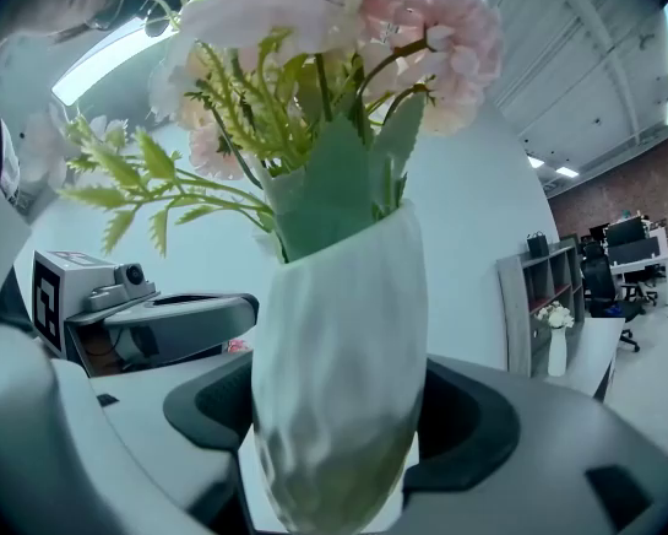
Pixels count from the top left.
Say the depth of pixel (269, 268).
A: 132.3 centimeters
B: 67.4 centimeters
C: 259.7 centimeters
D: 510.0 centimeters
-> B: 67.4 centimeters
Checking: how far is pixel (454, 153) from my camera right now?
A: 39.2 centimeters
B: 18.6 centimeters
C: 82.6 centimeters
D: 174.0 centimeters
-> C: 82.6 centimeters
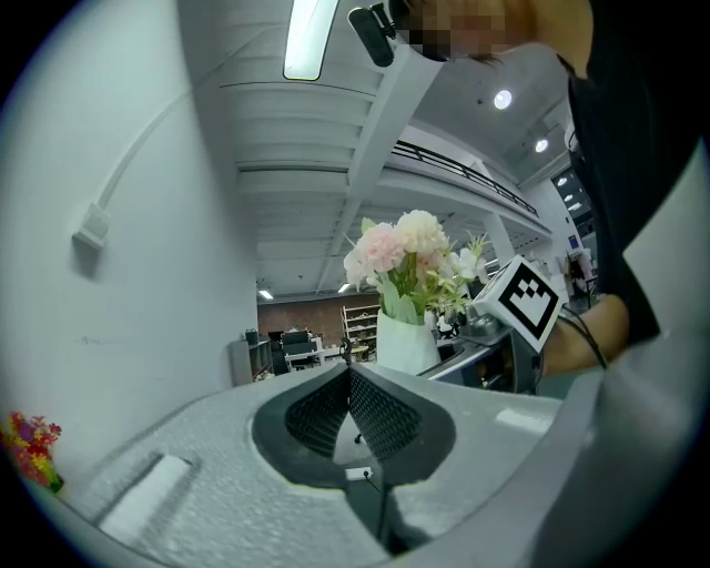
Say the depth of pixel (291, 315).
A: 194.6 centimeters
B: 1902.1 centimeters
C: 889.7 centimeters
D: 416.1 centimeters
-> D: 416.1 centimeters
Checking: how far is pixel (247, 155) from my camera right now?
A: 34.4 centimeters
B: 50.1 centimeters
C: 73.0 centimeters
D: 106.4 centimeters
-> D: 106.4 centimeters
